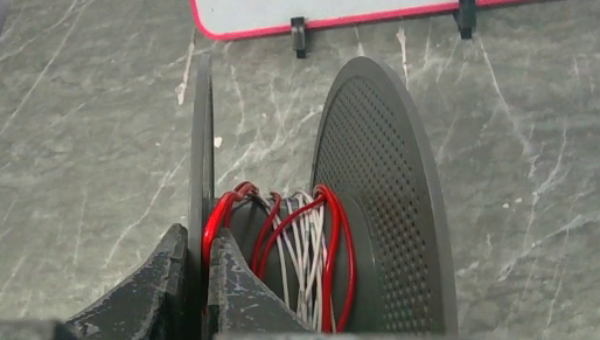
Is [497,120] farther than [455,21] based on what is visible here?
No

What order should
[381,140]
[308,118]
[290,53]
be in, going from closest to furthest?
[381,140] → [308,118] → [290,53]

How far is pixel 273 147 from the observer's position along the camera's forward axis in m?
0.483

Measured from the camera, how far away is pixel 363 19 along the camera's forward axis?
49.9 centimetres

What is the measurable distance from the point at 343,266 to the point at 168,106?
1.292 ft

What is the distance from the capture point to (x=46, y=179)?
0.509 m

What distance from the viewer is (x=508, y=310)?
393mm

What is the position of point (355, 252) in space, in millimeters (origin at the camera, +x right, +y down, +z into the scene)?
(18, 28, 172)

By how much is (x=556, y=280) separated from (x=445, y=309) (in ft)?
1.009

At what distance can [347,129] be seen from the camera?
190 millimetres

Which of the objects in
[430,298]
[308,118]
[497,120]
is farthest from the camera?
[308,118]

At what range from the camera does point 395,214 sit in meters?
0.153

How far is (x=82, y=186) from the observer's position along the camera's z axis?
49.7 centimetres

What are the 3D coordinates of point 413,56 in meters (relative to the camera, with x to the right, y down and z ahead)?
(0.106, -0.108, 0.503)

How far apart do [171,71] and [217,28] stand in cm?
7.3

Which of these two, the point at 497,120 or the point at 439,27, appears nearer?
the point at 497,120

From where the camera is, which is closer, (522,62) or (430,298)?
(430,298)

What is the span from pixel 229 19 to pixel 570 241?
0.359 m

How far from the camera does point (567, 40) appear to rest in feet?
1.589

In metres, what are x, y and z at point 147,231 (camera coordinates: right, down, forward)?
(-0.145, 0.059, 0.464)

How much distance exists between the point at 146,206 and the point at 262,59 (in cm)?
19.4

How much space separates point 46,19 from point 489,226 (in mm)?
571

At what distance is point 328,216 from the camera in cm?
18.4
